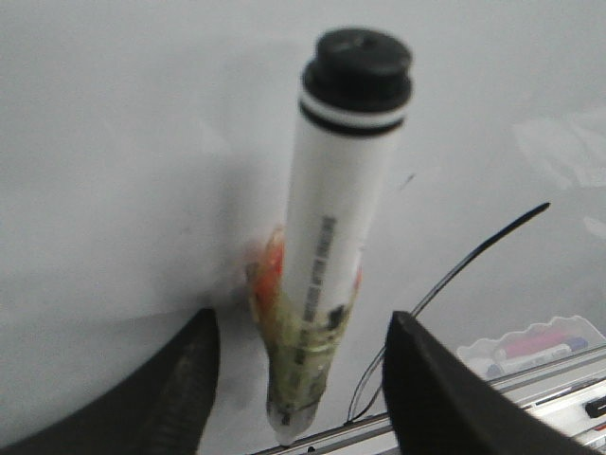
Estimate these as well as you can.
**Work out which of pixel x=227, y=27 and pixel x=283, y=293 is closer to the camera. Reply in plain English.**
Pixel x=227, y=27 is nearer the lens.

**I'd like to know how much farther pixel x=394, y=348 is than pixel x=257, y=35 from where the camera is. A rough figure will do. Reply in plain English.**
4 centimeters, approximately.

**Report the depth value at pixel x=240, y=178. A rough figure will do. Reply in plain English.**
About 9 centimeters.

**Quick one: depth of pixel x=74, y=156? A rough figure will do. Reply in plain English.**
It's roughly 8 centimeters from the lens.

